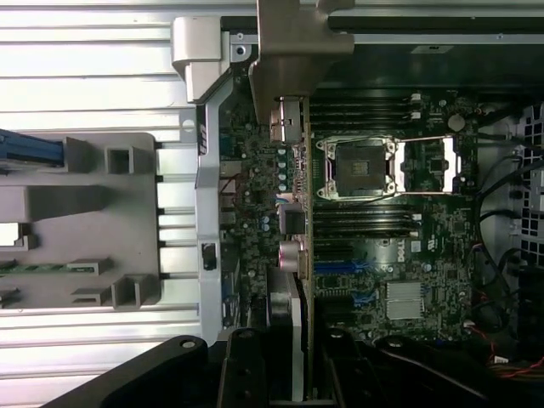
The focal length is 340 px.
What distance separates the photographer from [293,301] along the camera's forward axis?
0.392 ft

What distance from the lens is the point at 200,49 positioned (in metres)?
0.23

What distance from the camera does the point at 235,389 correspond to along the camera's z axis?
3.01 inches

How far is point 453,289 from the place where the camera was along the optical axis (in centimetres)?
40.8

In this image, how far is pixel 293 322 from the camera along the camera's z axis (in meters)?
0.11

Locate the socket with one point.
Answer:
(364, 167)

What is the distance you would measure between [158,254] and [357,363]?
35.9cm

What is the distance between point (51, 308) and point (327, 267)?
34.4cm

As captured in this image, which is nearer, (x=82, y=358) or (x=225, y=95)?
(x=225, y=95)

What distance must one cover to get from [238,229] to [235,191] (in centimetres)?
4.5

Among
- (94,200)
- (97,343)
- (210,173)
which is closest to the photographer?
(210,173)

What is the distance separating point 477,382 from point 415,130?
0.36 metres

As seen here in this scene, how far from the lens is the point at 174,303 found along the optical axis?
0.41 meters

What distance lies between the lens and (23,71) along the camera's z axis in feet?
1.29

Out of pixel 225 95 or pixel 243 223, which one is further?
pixel 243 223

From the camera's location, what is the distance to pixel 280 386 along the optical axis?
0.11 m

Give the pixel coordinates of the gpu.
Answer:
(290, 223)

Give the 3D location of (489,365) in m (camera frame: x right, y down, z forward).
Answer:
(0.246, 0.177, 0.373)

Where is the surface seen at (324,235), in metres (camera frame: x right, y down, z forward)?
(0.062, 0.033, 0.395)
